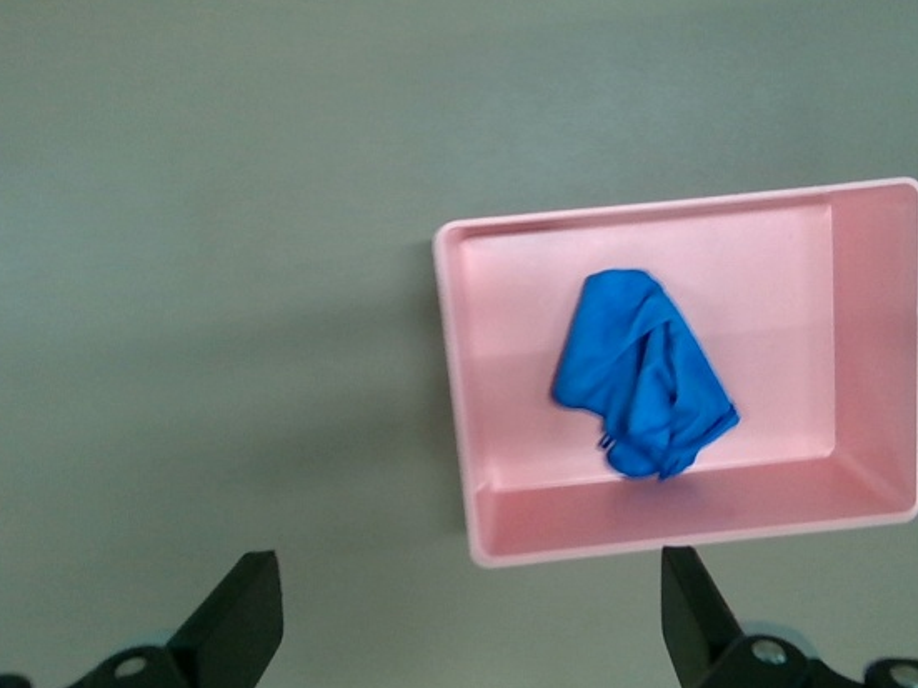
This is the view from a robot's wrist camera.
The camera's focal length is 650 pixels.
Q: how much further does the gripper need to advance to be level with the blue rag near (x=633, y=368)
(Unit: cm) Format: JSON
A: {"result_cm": 33.1}
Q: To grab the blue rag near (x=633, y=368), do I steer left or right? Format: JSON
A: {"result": "right"}
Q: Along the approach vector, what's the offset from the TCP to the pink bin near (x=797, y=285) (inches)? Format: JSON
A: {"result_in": 14.4}
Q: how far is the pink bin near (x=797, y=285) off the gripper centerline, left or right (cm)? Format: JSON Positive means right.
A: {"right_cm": 24.5}
